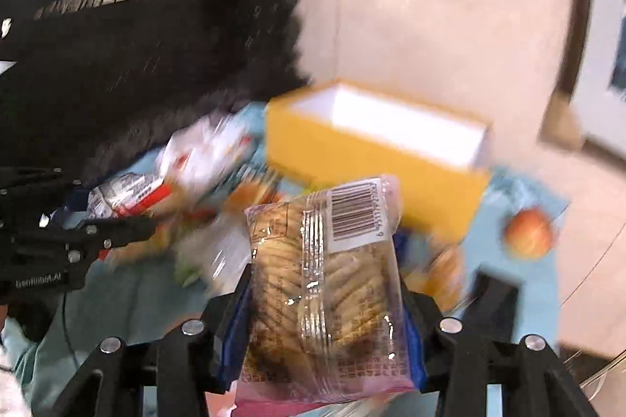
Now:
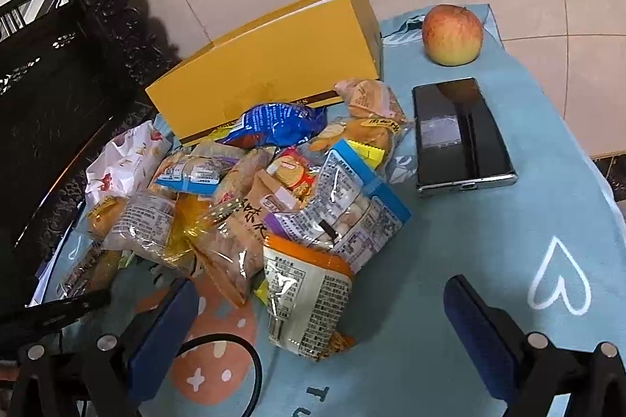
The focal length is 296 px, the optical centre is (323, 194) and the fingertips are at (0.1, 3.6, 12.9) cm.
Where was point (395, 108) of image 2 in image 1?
[460, 280]
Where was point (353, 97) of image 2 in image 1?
[439, 255]
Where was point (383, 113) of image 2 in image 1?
[452, 282]
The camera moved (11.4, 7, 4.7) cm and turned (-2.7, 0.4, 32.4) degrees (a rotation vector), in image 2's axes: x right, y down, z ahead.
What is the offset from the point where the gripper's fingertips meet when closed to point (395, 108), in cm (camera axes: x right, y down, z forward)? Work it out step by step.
Match in image 1: (460, 280)
Lens distortion: too large to triangulate
Depth by eye ≈ 26.7 cm
Right of the camera ≈ 6.8 cm
Down from the camera ≈ -8.2 cm
Offset = (right, down, depth) − fingertips = (6.8, -8.2, 26.7) − (0.1, 3.6, 12.9) = (6.7, -11.8, 13.8) cm
If I closed now, would that point be between the fingertips? no
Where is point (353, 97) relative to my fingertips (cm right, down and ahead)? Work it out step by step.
Match in image 1: (439, 255)
Lens distortion: too large to triangulate
Depth by eye ≈ 27.7 cm
Right of the camera ≈ 2.9 cm
Down from the camera ≈ -9.5 cm
Offset = (right, down, depth) − fingertips = (2.9, -9.5, 27.7) − (0.1, 3.6, 12.9) = (2.8, -13.1, 14.8) cm
If I closed now, would that point be between the fingertips? no
